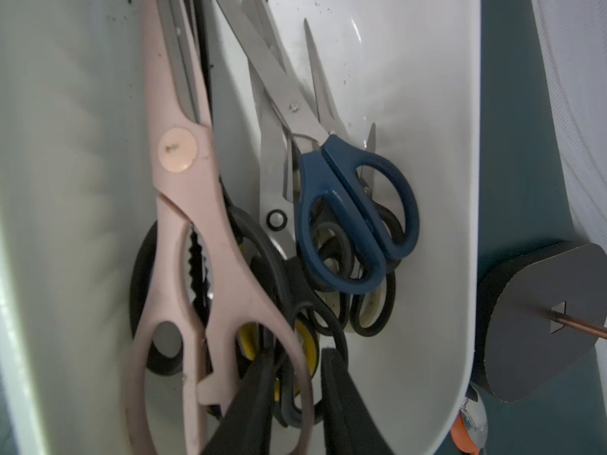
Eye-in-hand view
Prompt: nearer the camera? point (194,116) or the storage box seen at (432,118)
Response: Point (194,116).

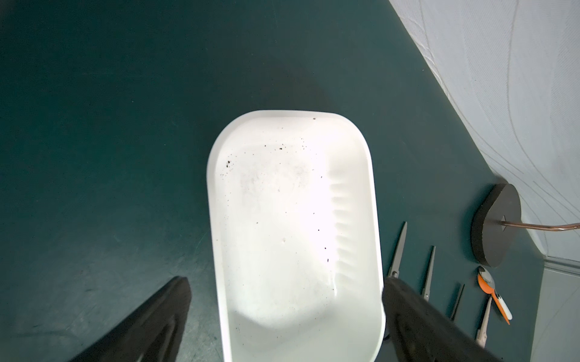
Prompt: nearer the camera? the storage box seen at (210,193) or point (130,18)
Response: The storage box seen at (210,193).

